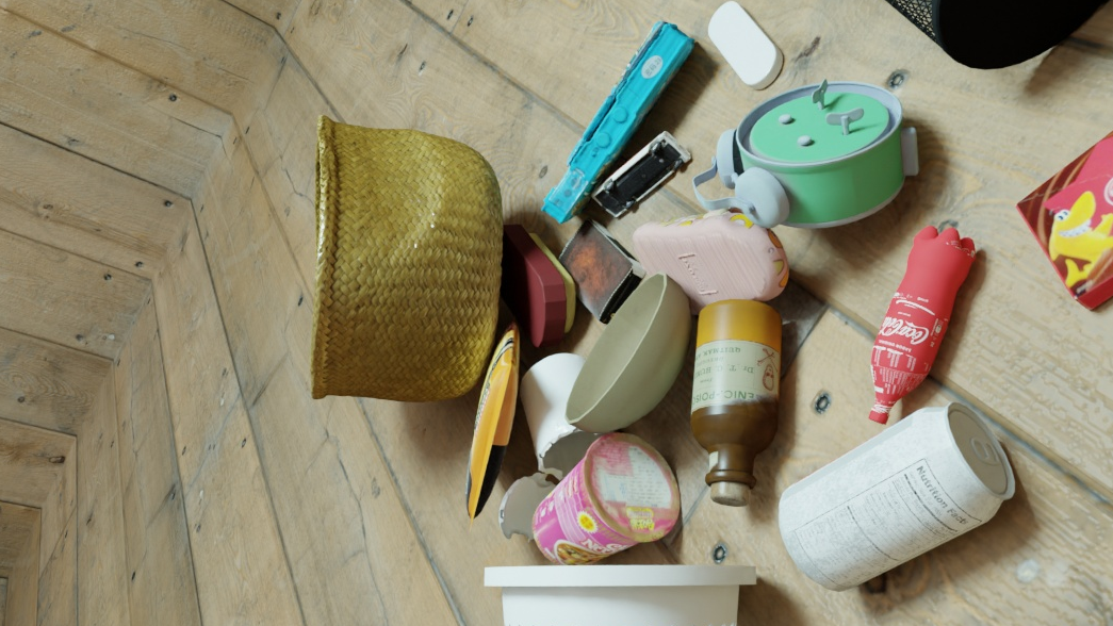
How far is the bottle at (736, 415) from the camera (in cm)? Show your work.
Edge pixels: (741, 300), (728, 505)
True span: about 16.1 cm
Span in pixels = sqrt((741 - 728)^2 + (505 - 300)^2) = 205 px
Focal length: about 980 px
Depth = focal length * true span / span in pixels = 980 * 16.1 / 205 = 77.0 cm
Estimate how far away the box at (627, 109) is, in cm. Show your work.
Edge pixels: (679, 28), (553, 219)
True span: about 23.7 cm
Span in pixels = sqrt((679 - 553)^2 + (219 - 28)^2) = 229 px
Depth = focal length * true span / span in pixels = 980 * 23.7 / 229 = 101.4 cm
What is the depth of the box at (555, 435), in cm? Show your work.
Edge pixels: (563, 353), (531, 539)
True span: about 17.9 cm
Span in pixels = sqrt((563 - 531)^2 + (539 - 353)^2) = 189 px
Depth = focal length * true span / span in pixels = 980 * 17.9 / 189 = 92.8 cm
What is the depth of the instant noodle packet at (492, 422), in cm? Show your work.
Edge pixels: (511, 322), (476, 517)
True span: about 19.6 cm
Span in pixels = sqrt((511 - 476)^2 + (517 - 322)^2) = 198 px
Depth = focal length * true span / span in pixels = 980 * 19.6 / 198 = 97.0 cm
